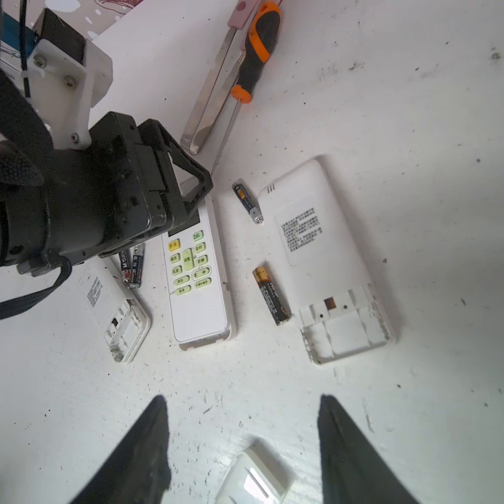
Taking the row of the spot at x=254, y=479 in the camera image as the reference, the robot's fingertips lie above it.
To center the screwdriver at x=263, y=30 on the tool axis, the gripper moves 2.0 centimetres right and 13.5 centimetres up.
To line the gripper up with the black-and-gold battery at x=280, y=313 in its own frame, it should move 2.8 centimetres right and 4.2 centimetres down.
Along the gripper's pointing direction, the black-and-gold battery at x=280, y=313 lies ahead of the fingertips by 9.8 centimetres.
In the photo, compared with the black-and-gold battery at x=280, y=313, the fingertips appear lower.
